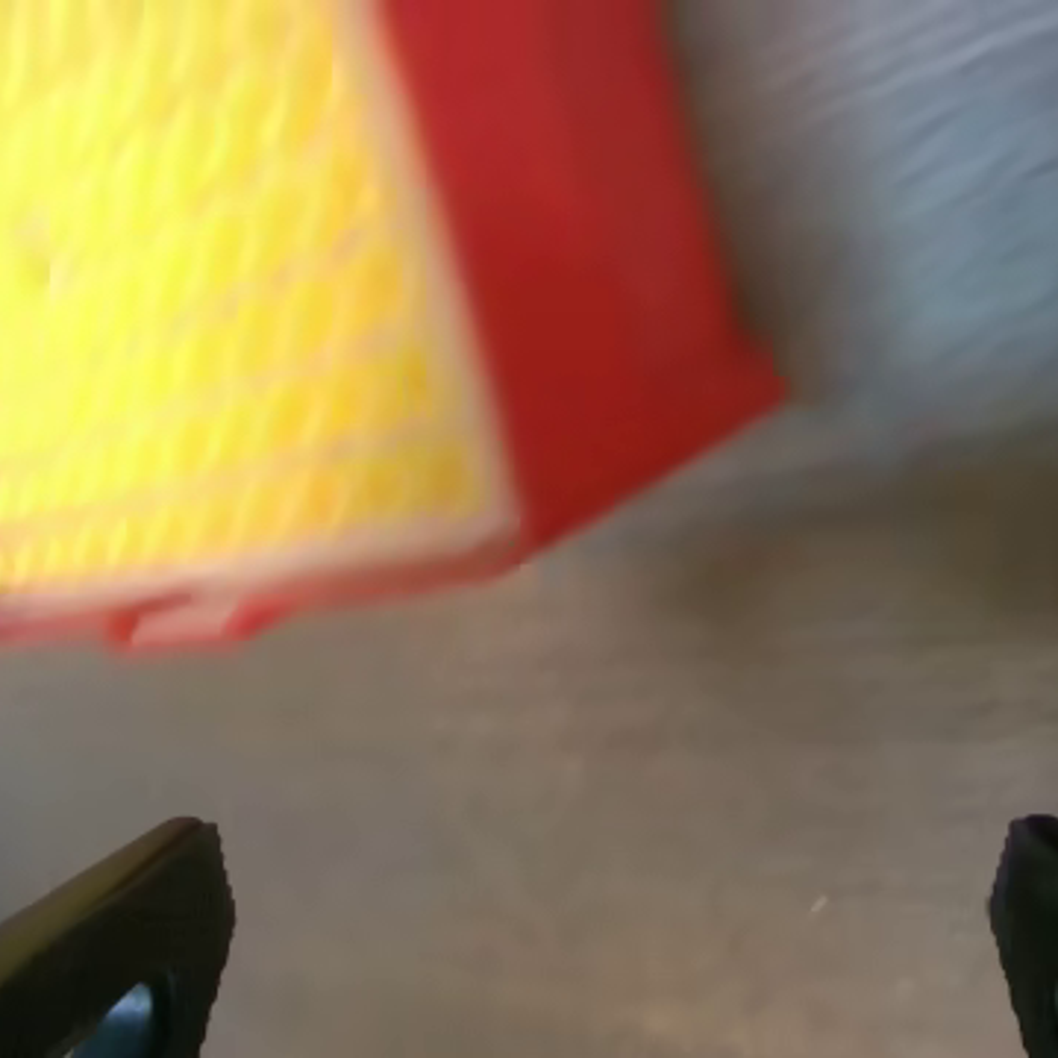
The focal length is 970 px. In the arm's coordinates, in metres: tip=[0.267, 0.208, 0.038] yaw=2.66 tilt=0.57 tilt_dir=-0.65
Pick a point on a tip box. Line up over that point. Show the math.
Tip box: at (236, 295)
Going straight down, the gripper lands at: (810, 631)
Offset right in the picture: about -0.044 m
Offset up in the picture: about 0.050 m
Picture right, in the arm's axes = (cos(yaw), sin(yaw)) = (cos(2.66), sin(2.66)) = (-0.886, 0.463)
Picture up, in the arm's axes = (-sin(yaw), cos(yaw)) = (-0.463, -0.886)
Move = offset right * picture right + offset up * picture up = -0.044 * (-0.886, 0.463) + 0.050 * (-0.463, -0.886) = (0.016, -0.065) m
Target = tip + move = (0.267, 0.208) + (0.016, -0.065) = (0.283, 0.143) m
Distance to move = sqrt(0.016^2 + (-0.065)^2) = 0.067 m
Already lined up (within 0.02 m)? 0.067 >= 0.02, so no
